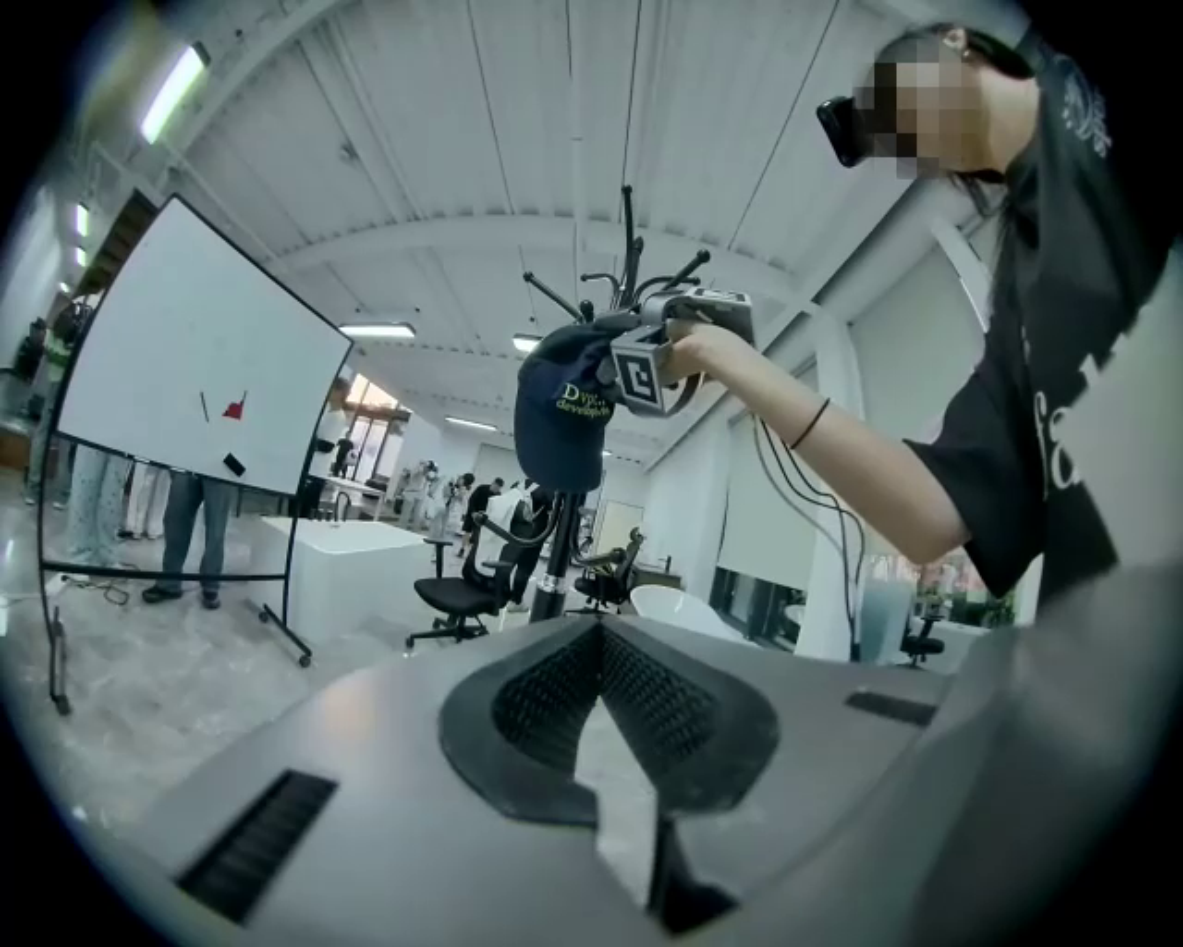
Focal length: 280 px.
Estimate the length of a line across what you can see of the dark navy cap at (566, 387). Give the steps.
Actual size ≈ 21.6 cm
Opposite edges: (550, 488), (577, 324)
Size in the image = √((577 − 550)² + (488 − 324)²) = 166 px
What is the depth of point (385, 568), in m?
1.731
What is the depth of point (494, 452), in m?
4.567
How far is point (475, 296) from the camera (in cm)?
241.1
